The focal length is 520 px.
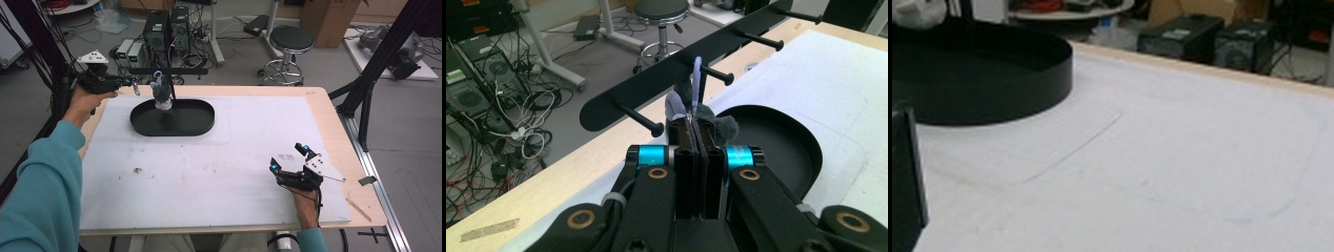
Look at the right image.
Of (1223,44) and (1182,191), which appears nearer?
(1182,191)

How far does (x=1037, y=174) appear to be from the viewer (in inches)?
11.67

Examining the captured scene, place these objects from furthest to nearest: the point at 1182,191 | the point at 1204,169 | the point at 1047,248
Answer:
the point at 1204,169
the point at 1182,191
the point at 1047,248

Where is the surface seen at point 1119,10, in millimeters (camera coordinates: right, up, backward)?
(35, 702, -3122)

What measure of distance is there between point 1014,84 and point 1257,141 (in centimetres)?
16.6

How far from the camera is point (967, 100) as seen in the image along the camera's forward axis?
0.346 meters

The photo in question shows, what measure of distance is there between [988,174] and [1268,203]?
6.09 inches

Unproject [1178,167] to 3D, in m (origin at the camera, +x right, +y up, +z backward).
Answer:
(0.038, -0.024, -0.305)

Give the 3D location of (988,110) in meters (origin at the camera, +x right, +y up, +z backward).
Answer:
(-0.085, 0.011, -0.352)

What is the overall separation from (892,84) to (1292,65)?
2356 mm

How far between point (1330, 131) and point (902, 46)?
1.349 feet

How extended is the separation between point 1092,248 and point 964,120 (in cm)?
15.8

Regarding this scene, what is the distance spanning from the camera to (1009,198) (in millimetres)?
272

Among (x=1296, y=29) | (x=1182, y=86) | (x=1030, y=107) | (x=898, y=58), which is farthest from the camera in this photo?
(x=1296, y=29)

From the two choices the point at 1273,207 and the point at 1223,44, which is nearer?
the point at 1273,207

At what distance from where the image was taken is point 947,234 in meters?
0.246

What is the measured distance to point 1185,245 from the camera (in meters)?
0.238

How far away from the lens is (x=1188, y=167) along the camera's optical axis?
30.5 cm

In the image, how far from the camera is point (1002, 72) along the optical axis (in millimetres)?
450

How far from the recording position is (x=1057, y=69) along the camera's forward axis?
0.377m

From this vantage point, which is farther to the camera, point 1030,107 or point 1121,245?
point 1030,107

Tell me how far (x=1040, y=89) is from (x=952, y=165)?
0.091 m

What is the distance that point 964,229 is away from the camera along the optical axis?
0.248m
